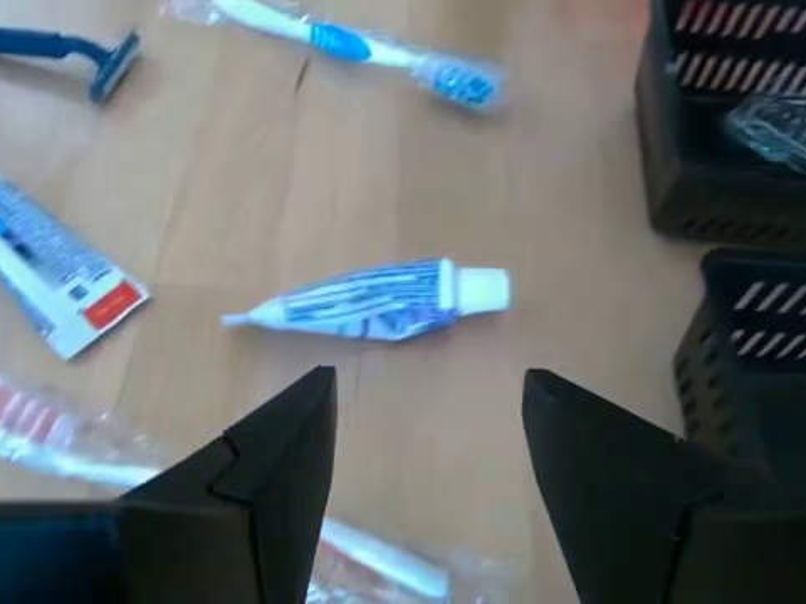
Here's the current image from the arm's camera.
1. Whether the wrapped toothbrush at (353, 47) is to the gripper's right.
Nope
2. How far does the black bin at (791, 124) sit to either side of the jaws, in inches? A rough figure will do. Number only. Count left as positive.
-7
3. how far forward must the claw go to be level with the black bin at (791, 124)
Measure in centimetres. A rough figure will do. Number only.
16
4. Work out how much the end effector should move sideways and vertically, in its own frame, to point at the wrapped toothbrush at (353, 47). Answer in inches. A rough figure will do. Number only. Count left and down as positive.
(1, -3)
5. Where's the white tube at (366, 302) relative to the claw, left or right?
left
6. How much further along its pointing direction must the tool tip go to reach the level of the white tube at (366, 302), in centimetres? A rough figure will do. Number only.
8
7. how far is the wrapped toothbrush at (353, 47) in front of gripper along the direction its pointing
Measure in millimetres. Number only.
196
